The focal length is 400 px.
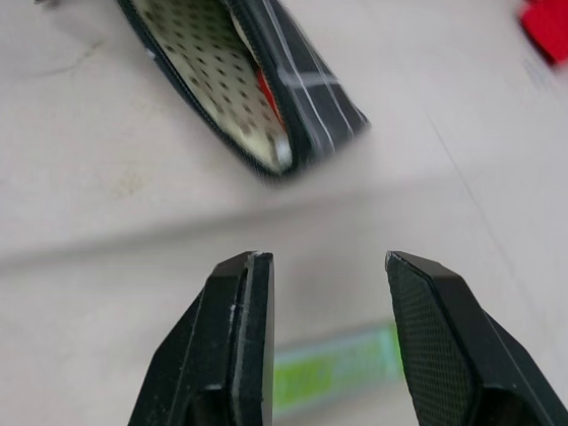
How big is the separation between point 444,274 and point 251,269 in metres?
0.037

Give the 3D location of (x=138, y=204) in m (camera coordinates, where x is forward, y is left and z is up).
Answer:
(0.183, 0.066, 0.004)

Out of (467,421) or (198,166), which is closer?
(467,421)

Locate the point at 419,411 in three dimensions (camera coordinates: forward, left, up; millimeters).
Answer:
(78, -27, -39)

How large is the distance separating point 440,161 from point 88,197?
0.208 m

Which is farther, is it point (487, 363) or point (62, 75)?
point (62, 75)

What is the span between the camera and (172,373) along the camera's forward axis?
0.195 feet

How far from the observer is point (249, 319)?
0.068m

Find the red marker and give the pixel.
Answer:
[265, 88]

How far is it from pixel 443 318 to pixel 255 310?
1.26 inches

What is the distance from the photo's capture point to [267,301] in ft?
0.236

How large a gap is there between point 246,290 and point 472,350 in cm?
3.9

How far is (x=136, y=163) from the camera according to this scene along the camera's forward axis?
190mm

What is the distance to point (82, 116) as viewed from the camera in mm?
190

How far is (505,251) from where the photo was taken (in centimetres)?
25.5

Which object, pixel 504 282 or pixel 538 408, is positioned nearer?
pixel 538 408

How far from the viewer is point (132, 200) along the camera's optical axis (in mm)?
183

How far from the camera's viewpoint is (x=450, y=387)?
0.063 metres
